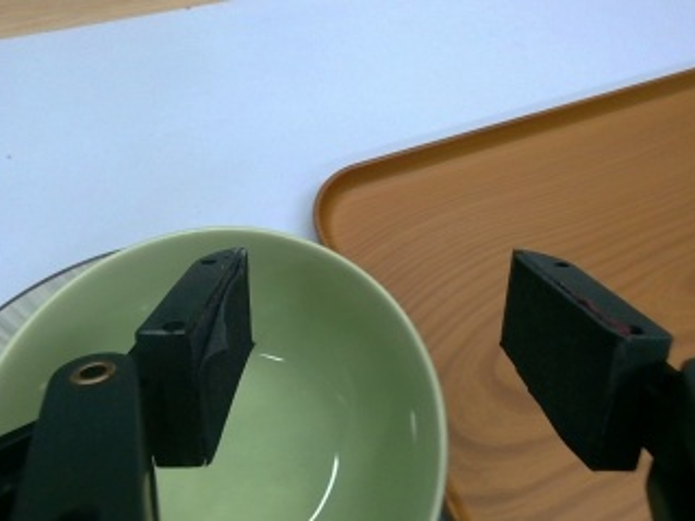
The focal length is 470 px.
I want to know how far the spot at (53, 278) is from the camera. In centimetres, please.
Estimated at 17.9 cm.
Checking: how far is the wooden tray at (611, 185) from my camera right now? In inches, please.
The camera is 10.5 in from the wooden tray at (611, 185).
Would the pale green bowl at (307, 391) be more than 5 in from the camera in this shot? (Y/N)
Y
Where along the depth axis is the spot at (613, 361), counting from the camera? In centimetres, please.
Around 7.2 cm.
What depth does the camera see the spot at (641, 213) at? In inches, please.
The spot at (641, 213) sits about 10.2 in away.
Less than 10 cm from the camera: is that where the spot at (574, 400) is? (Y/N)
Y
